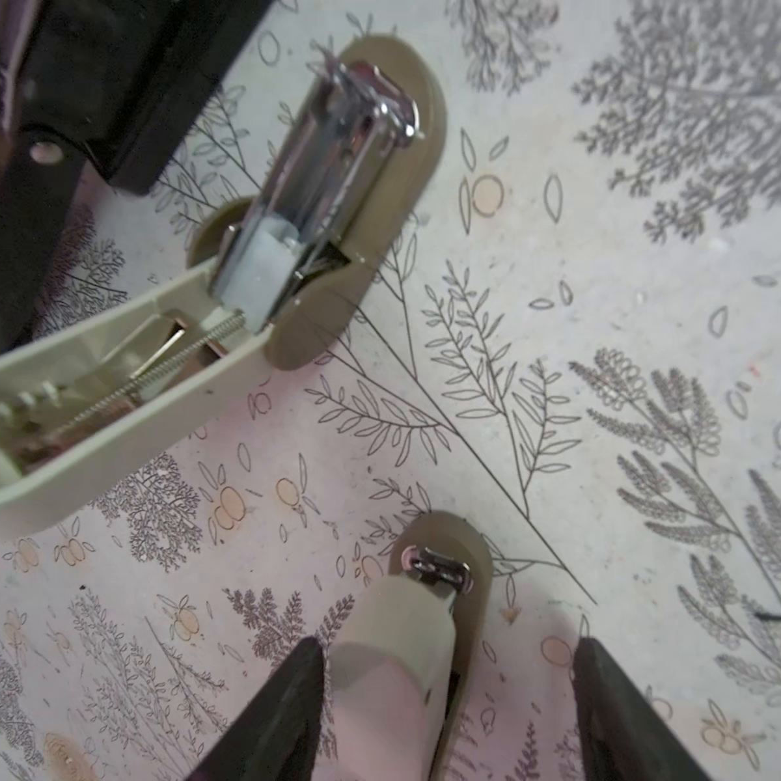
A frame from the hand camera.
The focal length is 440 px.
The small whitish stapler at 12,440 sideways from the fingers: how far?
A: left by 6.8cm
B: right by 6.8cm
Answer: A
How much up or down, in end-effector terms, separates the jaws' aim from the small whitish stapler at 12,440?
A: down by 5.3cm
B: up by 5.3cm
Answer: B
